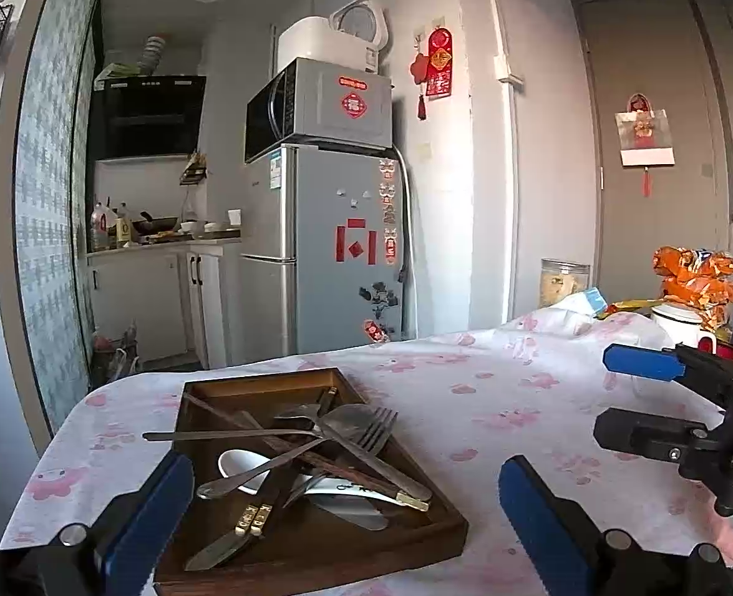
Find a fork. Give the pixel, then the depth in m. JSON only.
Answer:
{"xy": [378, 430], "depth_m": 0.289}

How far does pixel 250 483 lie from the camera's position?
220 millimetres

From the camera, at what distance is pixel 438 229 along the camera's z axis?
1.120 m

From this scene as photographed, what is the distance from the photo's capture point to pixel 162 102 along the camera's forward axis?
1981 mm

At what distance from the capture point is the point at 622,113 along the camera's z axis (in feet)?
4.044

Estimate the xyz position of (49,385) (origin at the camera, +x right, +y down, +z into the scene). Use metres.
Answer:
(-0.872, 0.212, 0.769)

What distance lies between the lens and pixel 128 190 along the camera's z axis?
82.72 inches

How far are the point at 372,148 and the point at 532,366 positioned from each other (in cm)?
80.0

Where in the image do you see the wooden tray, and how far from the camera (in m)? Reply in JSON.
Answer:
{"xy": [312, 565], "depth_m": 0.157}

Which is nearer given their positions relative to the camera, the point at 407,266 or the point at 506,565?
the point at 506,565

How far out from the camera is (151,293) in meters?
1.903

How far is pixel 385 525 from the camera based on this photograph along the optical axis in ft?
0.683

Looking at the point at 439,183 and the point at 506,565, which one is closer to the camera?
the point at 506,565

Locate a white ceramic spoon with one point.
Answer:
(241,465)

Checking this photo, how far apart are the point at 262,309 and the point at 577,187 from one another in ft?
4.177

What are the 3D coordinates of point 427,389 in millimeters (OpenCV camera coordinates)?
(75, 109, 449)

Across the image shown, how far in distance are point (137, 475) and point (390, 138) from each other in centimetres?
107.8

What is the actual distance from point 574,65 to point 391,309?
1.372 m

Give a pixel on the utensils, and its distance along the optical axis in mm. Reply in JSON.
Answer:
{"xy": [311, 456], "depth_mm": 250}

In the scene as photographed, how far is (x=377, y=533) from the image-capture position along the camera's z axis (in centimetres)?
20.2
